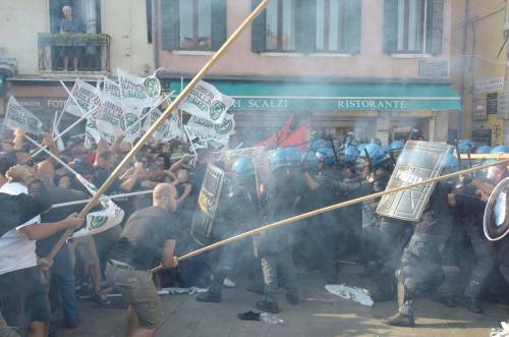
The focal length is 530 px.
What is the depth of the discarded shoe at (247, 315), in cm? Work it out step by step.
Edge pixels: (237, 315), (260, 316)
True span across the line of sight: about 22.1 cm
Span in pixels = sqrt((260 - 237)^2 + (316 - 315)^2) = 23 px
Distance = focal length * true span / span in pixels = 530 * 22.1 / 23 = 509.3 cm
